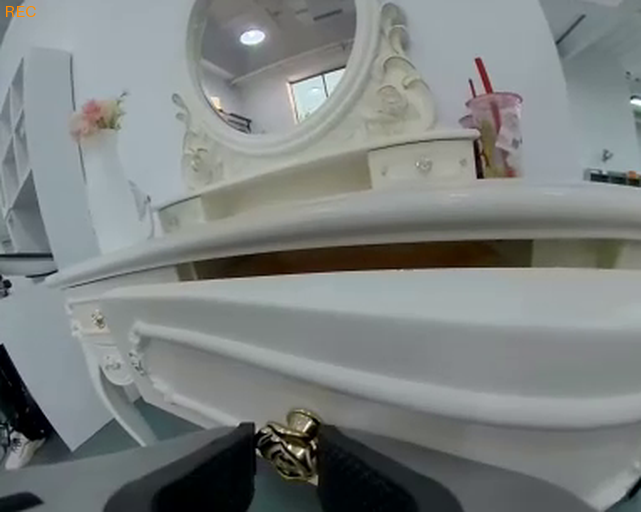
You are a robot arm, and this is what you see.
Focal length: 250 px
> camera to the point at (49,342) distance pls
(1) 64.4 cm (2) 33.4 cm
1
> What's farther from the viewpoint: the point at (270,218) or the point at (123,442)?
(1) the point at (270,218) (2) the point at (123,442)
2
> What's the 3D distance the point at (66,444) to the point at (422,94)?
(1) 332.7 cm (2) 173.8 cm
2
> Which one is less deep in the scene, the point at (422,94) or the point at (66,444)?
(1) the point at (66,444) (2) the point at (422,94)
2
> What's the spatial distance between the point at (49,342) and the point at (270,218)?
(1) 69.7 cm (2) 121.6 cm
2
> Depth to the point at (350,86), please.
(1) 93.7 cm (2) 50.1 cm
2
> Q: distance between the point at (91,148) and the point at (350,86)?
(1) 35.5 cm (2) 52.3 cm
2
